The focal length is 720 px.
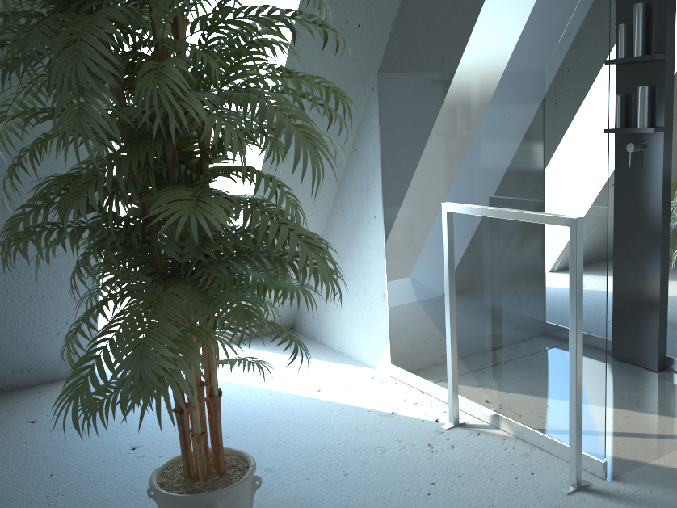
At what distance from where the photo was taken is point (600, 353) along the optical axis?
2.21m

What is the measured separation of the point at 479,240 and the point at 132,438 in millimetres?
1542

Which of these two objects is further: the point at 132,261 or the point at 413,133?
the point at 413,133

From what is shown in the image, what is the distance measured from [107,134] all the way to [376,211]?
1689 millimetres

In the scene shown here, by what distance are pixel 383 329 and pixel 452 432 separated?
0.74 meters

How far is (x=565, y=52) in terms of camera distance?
2162 millimetres

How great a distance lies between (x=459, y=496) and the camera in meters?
2.23

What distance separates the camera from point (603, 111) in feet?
6.79

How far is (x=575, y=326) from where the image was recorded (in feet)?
6.93

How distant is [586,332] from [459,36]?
1137 millimetres

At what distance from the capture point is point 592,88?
2091 mm

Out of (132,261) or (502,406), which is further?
(502,406)

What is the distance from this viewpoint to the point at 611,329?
3.41 meters

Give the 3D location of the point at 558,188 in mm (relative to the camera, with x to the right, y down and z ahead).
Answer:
(703, -209, 2261)

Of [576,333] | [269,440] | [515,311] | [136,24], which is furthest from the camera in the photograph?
[269,440]

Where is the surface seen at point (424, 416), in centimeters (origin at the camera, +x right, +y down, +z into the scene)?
(34, 65, 284)

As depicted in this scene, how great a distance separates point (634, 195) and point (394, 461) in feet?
5.29

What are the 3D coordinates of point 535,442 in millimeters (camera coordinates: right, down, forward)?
(699, 669, 2515)

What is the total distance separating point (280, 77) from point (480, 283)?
1.22 metres

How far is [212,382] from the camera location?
190 centimetres

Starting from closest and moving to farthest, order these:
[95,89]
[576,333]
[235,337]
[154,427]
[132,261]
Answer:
[95,89]
[132,261]
[576,333]
[235,337]
[154,427]

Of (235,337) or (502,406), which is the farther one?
(502,406)

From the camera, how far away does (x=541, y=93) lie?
2.27 meters
